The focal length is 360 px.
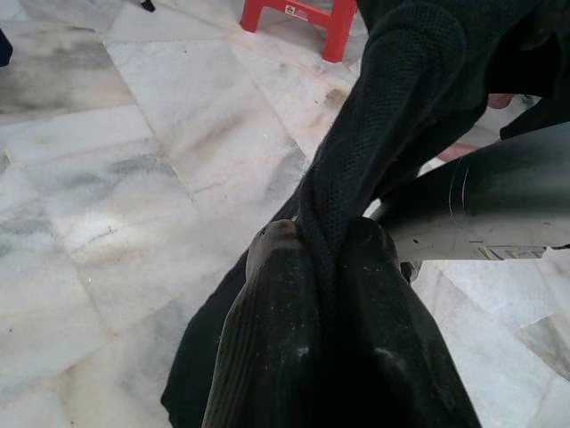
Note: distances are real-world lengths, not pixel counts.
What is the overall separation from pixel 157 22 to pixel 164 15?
0.124ft

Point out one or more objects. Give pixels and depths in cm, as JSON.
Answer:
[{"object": "red stool", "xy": [303, 13], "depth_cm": 101.4}]

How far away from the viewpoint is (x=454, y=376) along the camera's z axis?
6.0cm

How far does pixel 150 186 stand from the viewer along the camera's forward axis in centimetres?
82.5

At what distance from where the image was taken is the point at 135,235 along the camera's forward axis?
0.769 meters

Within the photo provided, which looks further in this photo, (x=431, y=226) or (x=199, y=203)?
(x=199, y=203)

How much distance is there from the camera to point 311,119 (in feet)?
3.261

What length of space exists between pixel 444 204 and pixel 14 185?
2.872ft

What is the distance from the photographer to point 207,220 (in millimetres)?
812

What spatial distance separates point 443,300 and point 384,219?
583 mm

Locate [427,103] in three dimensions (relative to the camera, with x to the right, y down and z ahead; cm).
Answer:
(3.3, -2.7, 8.7)

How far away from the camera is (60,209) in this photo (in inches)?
30.31

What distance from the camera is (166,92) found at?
94.6 centimetres

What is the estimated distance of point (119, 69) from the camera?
37.50 inches

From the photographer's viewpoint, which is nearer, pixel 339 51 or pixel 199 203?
pixel 199 203

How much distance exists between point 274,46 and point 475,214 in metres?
0.946

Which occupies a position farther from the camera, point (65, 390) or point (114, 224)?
point (114, 224)

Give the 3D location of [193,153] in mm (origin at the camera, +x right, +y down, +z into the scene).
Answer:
(-238, -151, 881)
